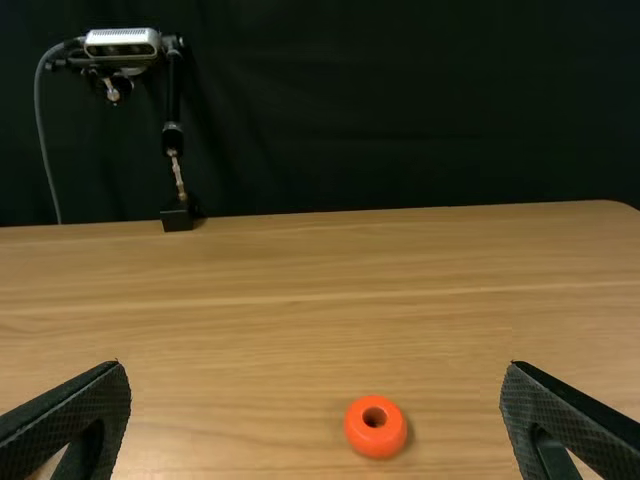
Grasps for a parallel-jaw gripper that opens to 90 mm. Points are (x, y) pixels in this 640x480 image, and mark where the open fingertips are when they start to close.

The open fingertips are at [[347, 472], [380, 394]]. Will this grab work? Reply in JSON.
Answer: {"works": true}

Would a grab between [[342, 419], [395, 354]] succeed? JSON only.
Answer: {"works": false, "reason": "finger_hits_object"}

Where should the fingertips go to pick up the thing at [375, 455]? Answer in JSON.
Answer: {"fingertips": [[330, 429], [421, 438]]}

